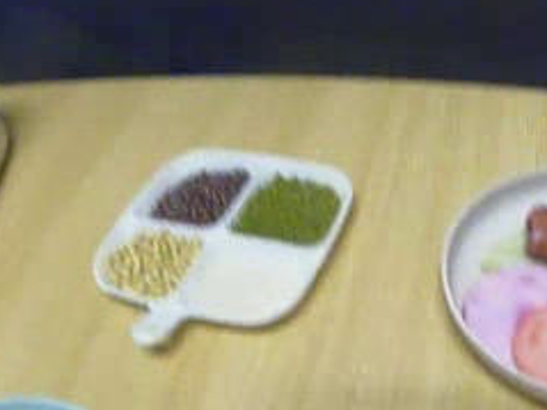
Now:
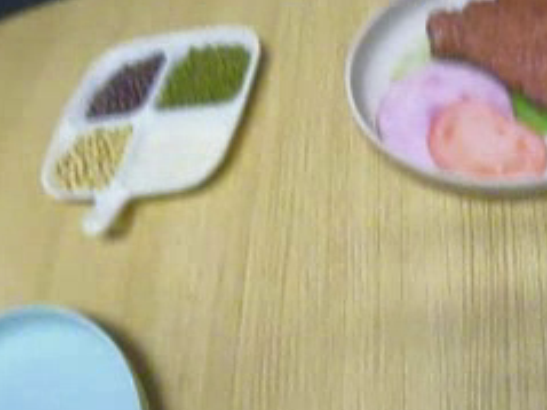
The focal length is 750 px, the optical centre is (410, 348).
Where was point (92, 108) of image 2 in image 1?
[160, 207]
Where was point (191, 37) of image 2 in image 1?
[279, 164]
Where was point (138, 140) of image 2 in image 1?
[206, 258]
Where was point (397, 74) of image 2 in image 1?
[489, 263]
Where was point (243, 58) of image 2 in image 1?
[333, 203]
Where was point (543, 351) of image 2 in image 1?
out of view
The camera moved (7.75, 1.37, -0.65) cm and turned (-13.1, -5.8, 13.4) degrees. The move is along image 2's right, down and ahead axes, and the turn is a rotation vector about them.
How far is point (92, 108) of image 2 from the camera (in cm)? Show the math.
Match in image 1: (160, 207)
Lens distortion: too large to triangulate
Depth by eye: about 51.6 cm
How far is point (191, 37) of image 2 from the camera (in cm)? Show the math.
Match in image 1: (279, 164)
Lens distortion: too large to triangulate
Depth by eye: about 52.2 cm
